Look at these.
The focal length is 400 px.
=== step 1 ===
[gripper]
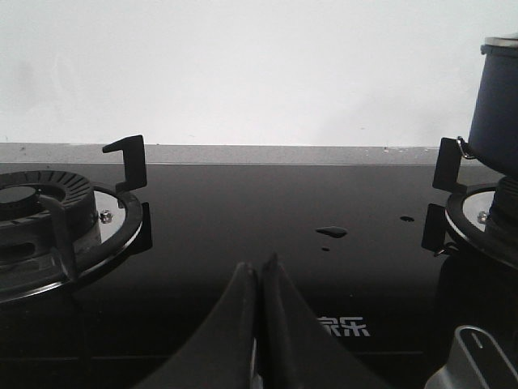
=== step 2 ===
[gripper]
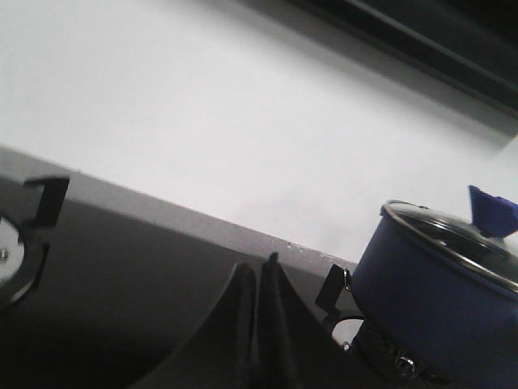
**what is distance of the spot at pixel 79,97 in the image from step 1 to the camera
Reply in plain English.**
Relative to the camera, the spot at pixel 79,97 in the image from step 1 sits at a depth of 53.3 centimetres.

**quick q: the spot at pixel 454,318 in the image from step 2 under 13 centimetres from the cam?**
No.

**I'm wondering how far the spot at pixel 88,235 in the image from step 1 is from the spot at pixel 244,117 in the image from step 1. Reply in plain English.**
Measured point to point, the spot at pixel 244,117 in the image from step 1 and the spot at pixel 88,235 in the image from step 1 are 30.1 centimetres apart.

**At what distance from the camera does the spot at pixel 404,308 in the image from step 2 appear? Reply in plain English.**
The spot at pixel 404,308 in the image from step 2 has a depth from the camera of 31.5 centimetres.

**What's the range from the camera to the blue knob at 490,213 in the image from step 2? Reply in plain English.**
The distance between the lens and the blue knob at 490,213 in the image from step 2 is 33.5 centimetres.

